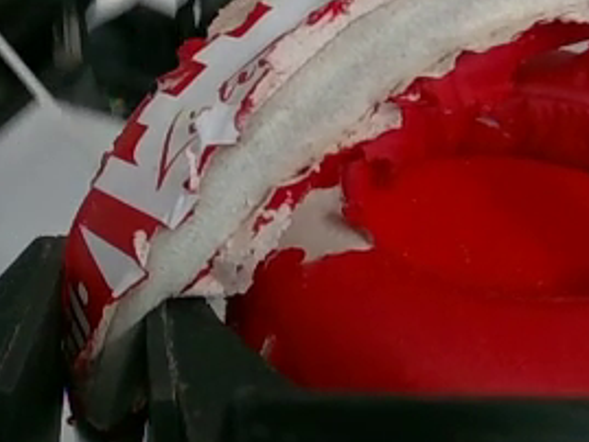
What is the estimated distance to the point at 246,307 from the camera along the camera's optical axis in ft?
0.407

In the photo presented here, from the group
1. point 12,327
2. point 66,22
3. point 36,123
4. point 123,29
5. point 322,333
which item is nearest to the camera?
point 12,327

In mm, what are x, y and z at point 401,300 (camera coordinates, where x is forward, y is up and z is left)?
(120, -11, -14)

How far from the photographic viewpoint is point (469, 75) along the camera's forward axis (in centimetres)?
12.5

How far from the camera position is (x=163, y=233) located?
0.354 ft

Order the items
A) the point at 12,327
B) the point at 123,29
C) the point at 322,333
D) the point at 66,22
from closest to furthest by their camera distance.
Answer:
1. the point at 12,327
2. the point at 322,333
3. the point at 66,22
4. the point at 123,29

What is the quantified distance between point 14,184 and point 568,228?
1.710 feet

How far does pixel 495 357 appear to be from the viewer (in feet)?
0.391

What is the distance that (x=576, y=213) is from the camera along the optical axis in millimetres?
135

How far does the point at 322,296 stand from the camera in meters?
0.121

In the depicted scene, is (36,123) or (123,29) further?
(36,123)

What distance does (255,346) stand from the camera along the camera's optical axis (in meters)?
0.123

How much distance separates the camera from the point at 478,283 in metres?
0.128

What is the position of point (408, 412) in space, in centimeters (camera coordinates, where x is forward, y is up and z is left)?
(3.6, -0.8, -0.4)

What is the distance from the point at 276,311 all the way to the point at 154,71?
240mm

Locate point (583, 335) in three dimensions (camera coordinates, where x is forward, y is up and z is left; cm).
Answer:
(12.3, -1.5, -3.7)

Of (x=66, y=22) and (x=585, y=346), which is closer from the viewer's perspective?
(x=585, y=346)

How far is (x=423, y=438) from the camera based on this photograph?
0.116 ft

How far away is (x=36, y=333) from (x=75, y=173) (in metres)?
0.557

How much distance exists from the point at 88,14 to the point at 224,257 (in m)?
0.221

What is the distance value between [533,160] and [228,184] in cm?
5.3

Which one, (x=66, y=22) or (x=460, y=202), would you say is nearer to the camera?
(x=460, y=202)

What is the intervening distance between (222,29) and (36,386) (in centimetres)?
5.4
